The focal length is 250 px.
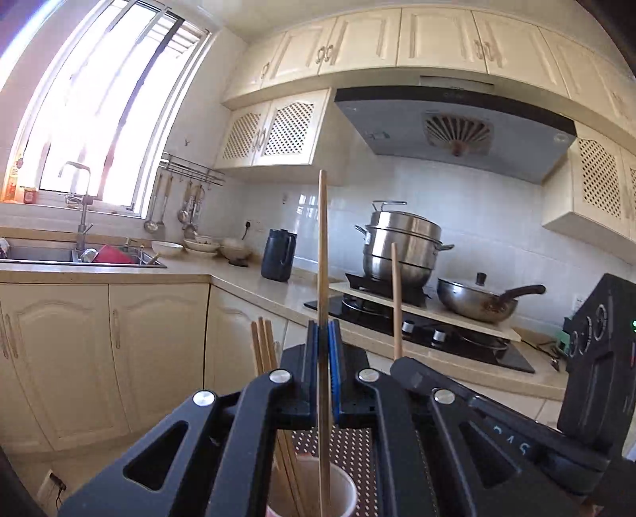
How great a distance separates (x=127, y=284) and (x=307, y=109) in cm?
108.3

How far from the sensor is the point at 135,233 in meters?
1.019

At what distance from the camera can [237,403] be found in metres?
0.066

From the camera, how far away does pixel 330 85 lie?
93.9 centimetres

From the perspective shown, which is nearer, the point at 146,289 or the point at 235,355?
the point at 146,289

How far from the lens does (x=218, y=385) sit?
36.41 inches

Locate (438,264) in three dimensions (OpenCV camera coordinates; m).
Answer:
(0.545, -0.006, 1.034)

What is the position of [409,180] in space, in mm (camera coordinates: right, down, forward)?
(442, -422, 1100)

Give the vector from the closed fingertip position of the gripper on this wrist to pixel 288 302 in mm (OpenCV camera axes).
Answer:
(-100, 85, 652)

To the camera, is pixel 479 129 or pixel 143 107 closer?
pixel 479 129

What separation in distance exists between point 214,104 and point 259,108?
33.0 cm

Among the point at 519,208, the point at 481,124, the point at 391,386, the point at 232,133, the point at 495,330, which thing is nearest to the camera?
the point at 391,386

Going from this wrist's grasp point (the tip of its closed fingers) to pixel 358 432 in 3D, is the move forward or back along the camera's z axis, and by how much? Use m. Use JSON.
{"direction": "forward", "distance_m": 0.211}

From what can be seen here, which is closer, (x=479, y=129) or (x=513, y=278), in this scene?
(x=479, y=129)

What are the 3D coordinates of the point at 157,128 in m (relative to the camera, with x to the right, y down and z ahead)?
(-0.935, -0.793, 1.013)

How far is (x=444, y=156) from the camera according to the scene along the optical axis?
94.7 centimetres

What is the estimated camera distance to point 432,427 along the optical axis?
6.1 centimetres

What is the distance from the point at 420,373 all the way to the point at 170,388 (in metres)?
1.077

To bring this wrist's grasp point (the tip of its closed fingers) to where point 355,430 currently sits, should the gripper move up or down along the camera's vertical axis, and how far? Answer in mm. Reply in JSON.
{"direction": "down", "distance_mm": 246}

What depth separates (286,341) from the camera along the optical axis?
2.384ft

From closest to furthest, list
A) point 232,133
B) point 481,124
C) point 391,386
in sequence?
point 391,386
point 481,124
point 232,133

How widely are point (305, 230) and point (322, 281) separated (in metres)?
1.279

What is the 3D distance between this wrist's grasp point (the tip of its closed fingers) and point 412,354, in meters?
0.501

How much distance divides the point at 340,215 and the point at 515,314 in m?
1.025

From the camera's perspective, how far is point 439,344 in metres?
0.605

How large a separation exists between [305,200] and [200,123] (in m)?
0.828

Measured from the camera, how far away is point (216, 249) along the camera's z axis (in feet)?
4.350
